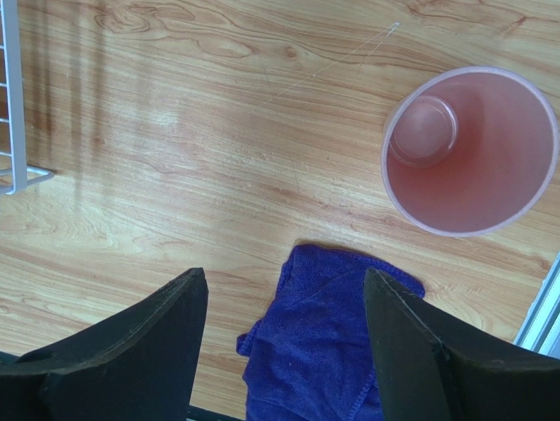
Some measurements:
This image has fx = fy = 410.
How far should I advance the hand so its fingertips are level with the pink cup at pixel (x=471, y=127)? 169 millimetres
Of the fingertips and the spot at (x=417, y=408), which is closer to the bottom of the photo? The spot at (x=417, y=408)
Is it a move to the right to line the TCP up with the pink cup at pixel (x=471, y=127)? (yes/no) Yes
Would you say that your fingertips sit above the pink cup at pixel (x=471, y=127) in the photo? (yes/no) No
